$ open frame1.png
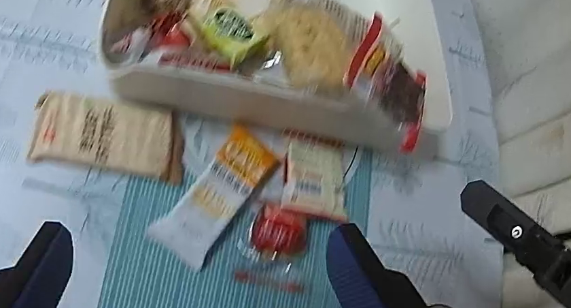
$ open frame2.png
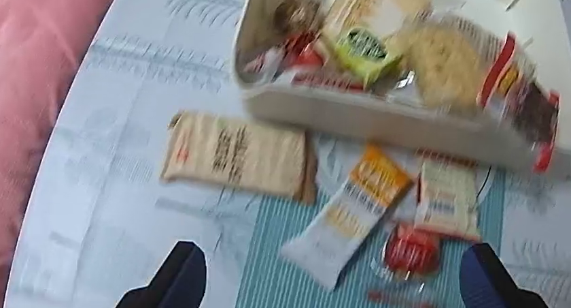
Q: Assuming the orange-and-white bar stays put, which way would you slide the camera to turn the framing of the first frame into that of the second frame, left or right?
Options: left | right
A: left
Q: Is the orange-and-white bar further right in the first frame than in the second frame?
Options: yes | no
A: no
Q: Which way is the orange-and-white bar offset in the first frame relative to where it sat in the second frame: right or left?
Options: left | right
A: left
